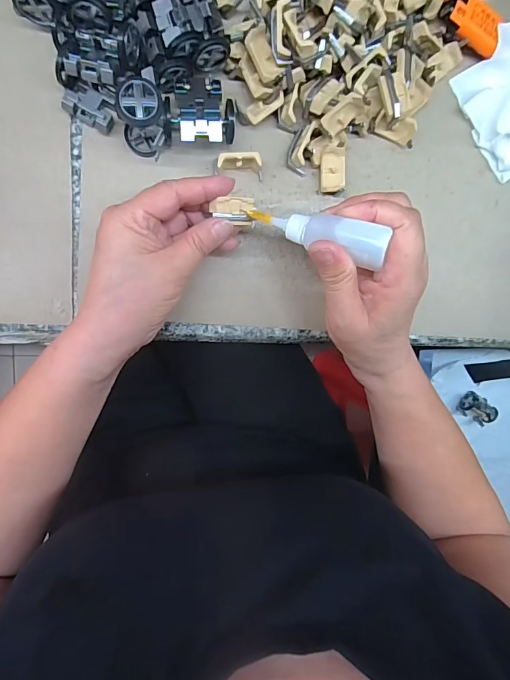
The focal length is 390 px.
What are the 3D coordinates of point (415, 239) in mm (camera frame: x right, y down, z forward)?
(88, -55, 222)

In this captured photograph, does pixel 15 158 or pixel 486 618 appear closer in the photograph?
pixel 486 618

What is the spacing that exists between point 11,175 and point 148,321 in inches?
5.72

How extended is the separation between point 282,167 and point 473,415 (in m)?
0.523

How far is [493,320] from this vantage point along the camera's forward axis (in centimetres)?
34.6

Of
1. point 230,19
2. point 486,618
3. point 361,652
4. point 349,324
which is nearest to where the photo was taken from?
point 361,652

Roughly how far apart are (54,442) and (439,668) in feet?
0.766

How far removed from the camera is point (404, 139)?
0.313 metres

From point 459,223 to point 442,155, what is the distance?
5.6 centimetres

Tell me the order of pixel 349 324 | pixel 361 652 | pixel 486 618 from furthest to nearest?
1. pixel 349 324
2. pixel 486 618
3. pixel 361 652

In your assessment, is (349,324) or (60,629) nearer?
(60,629)

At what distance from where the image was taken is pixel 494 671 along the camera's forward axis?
0.155 meters

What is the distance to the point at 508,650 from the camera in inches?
6.57

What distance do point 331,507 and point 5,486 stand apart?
0.202 meters

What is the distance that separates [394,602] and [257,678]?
68mm

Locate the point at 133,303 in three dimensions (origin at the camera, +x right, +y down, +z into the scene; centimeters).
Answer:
(-7.2, -2.1, 23.1)

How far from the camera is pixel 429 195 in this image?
0.326 m

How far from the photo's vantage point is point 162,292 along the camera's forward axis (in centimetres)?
23.7

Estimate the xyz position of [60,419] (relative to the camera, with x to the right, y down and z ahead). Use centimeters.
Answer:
(-12.4, 5.0, 24.4)

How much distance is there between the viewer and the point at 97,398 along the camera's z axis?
0.258 meters

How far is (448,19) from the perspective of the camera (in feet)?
0.994

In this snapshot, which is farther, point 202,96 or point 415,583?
point 202,96

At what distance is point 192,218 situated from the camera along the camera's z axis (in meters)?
0.272
